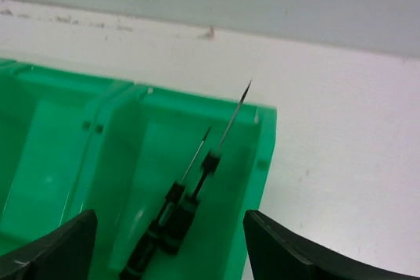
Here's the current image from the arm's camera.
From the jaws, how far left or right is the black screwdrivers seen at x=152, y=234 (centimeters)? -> 1.5cm left
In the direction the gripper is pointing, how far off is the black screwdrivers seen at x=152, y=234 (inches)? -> about 1.9in
